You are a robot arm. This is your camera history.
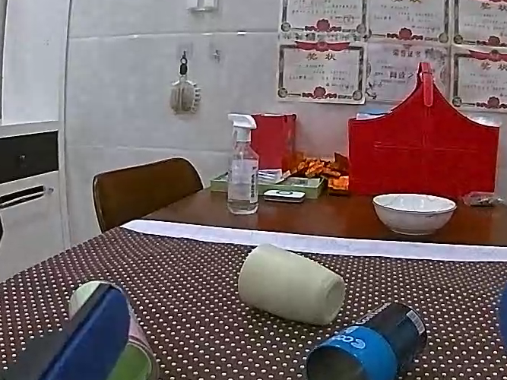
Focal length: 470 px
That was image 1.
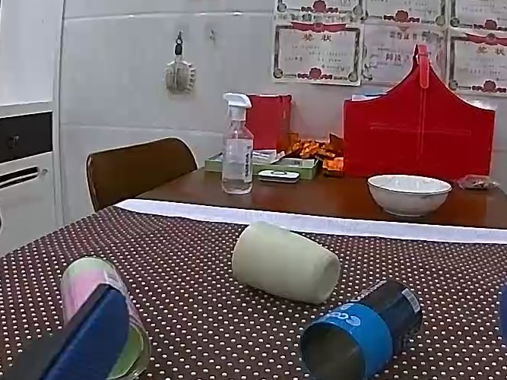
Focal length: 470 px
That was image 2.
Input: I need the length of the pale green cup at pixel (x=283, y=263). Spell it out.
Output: twelve centimetres
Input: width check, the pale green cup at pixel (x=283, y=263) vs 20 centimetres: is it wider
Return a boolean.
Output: false
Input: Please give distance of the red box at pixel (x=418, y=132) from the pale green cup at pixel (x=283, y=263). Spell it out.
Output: eighty-two centimetres
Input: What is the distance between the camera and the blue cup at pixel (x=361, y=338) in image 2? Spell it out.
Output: thirty-four centimetres
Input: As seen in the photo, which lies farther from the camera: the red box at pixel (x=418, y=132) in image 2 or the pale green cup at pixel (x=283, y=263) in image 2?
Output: the red box
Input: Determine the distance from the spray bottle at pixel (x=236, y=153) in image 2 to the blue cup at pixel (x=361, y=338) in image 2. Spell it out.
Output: seventy-two centimetres
